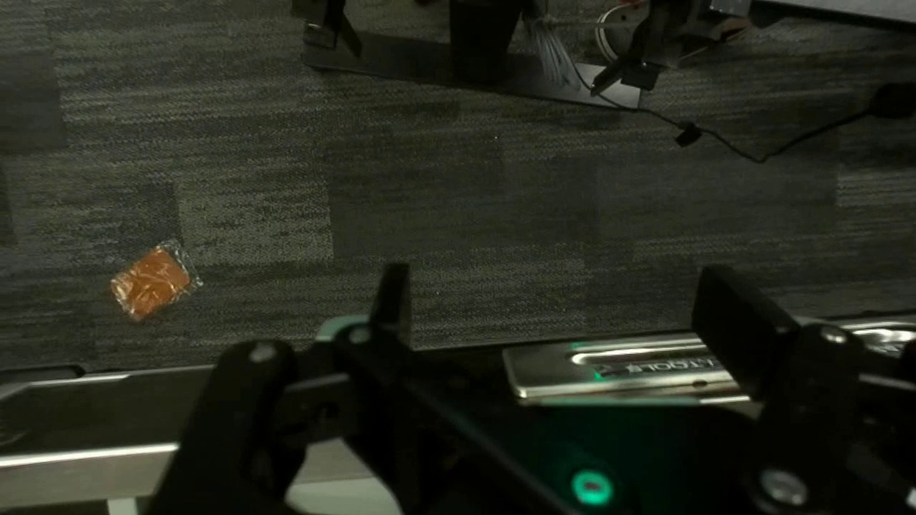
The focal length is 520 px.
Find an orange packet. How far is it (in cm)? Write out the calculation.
Pixel: (152, 281)
Edge pixels: (119, 303), (188, 259)
Apparent size = √((188 − 119)² + (303 − 259)²) = 82 px
Physical size ≈ 18.9 cm
Depth = focal length × physical size ÷ apparent size = 520 × 18.9 ÷ 82 = 119.9 cm
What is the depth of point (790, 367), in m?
0.098
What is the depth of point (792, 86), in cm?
112.0
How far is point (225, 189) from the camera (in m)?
1.158
